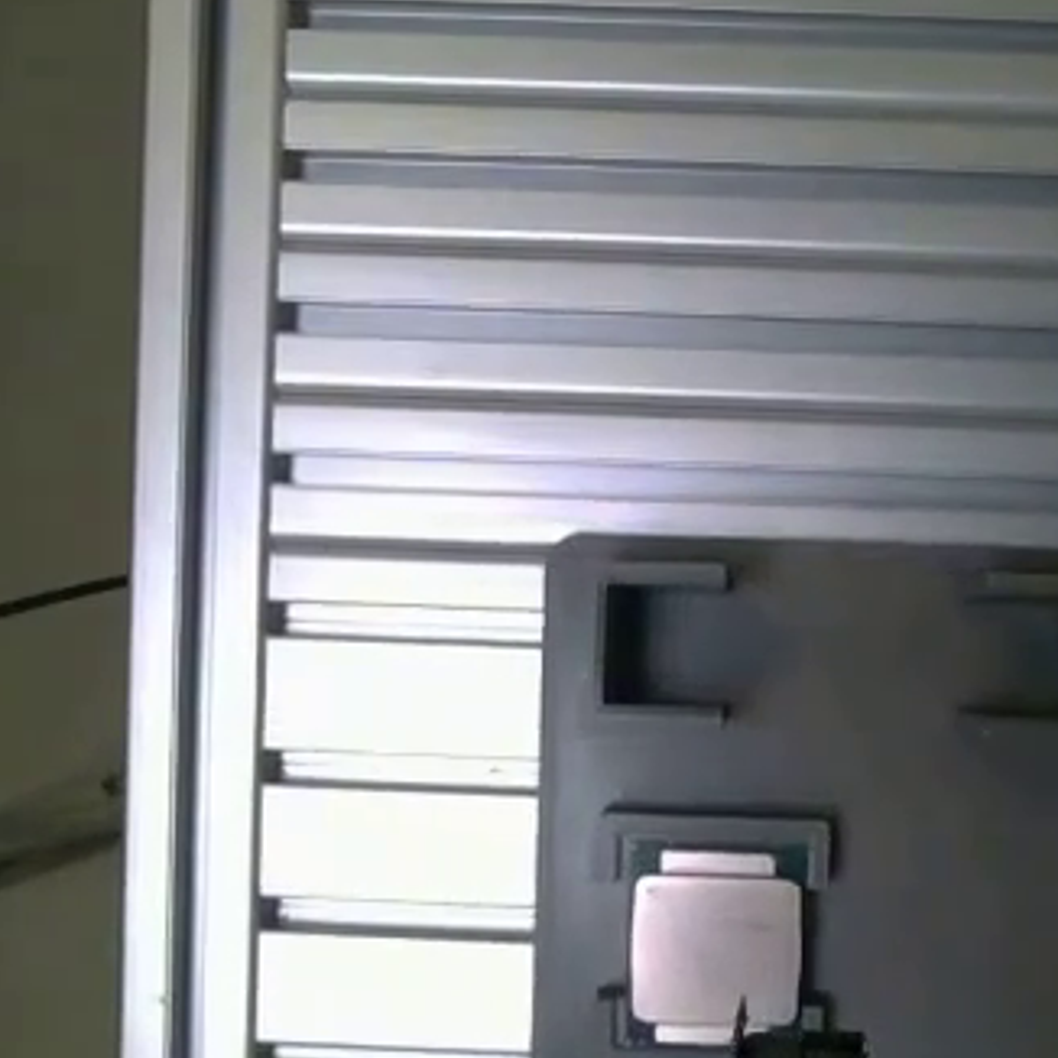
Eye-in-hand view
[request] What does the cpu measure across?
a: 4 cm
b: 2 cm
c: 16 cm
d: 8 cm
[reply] a
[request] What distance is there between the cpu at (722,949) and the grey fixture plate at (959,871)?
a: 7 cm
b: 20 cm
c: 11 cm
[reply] a
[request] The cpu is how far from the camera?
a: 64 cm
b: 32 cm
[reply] b
